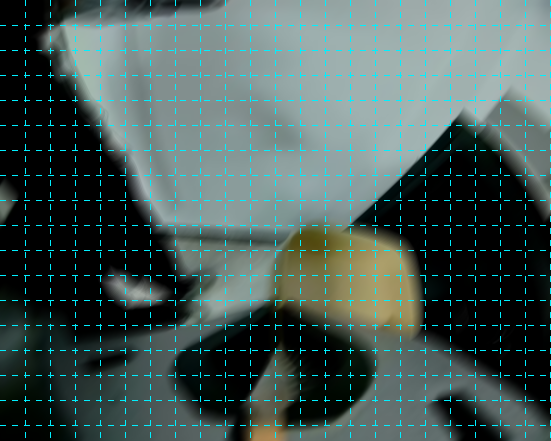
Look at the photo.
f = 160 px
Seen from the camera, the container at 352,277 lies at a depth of 16 cm.
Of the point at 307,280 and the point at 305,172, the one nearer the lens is the point at 307,280.
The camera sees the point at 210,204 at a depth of 78 cm.
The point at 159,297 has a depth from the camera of 77 cm.
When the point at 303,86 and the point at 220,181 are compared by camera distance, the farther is the point at 220,181.
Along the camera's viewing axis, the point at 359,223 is 34 cm out.
